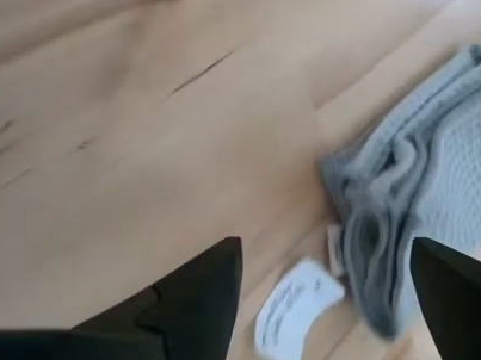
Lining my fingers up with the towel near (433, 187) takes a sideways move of 6.1 cm to the right.
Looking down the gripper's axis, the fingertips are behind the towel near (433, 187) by 9.1 cm.
